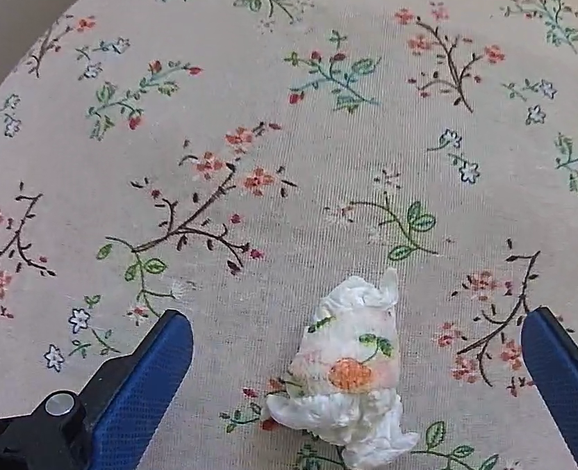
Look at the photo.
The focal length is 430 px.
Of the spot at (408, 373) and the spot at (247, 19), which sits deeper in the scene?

The spot at (247, 19).

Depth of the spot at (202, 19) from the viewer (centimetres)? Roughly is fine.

Close to 18 cm.

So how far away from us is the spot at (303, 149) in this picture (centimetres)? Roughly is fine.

The camera is 16 cm from the spot at (303, 149).

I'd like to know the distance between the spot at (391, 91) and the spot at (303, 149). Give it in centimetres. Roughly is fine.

That's roughly 4 cm.

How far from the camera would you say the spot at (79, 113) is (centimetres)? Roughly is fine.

17 cm from the camera.

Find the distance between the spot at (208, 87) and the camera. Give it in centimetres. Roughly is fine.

17 cm.

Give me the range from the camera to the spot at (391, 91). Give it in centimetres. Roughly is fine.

Looks like 16 cm.

